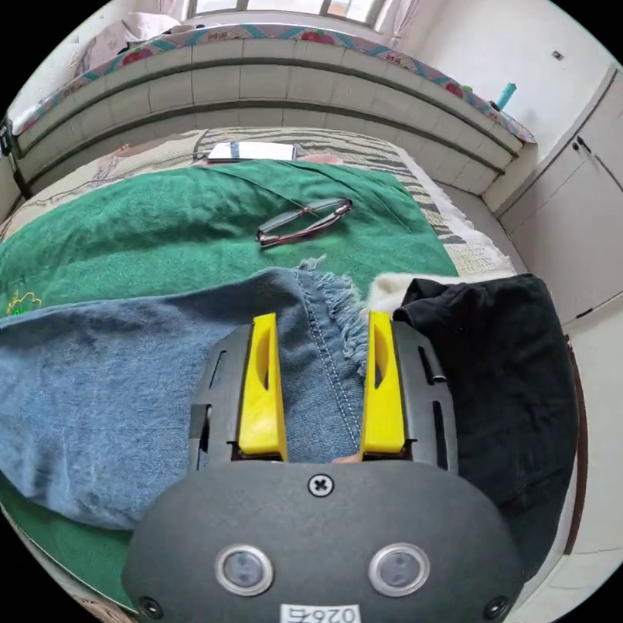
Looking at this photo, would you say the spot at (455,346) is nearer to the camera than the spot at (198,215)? yes
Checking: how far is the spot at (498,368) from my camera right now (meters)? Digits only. 0.211
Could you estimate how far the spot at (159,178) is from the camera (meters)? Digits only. 0.337
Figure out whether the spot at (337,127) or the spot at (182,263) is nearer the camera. spot at (182,263)
